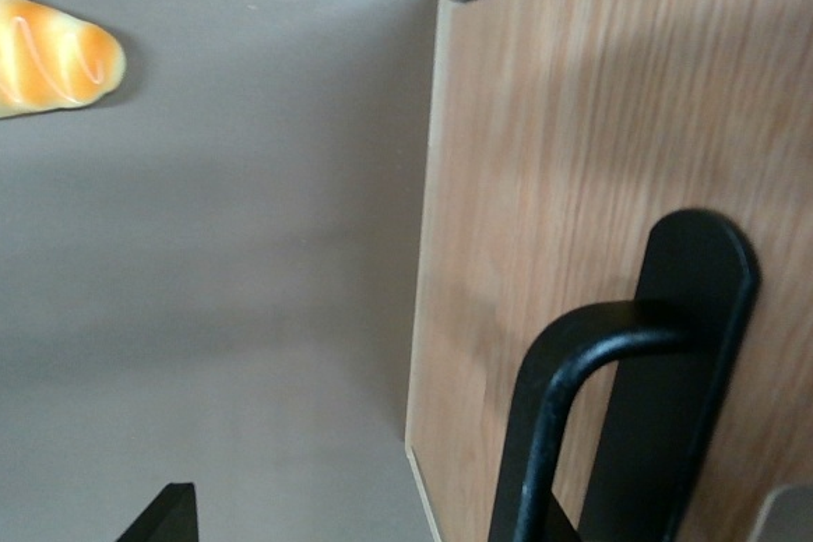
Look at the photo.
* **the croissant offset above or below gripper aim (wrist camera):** 147mm up.
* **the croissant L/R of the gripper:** Left.
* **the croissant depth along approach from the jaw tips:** 126mm.
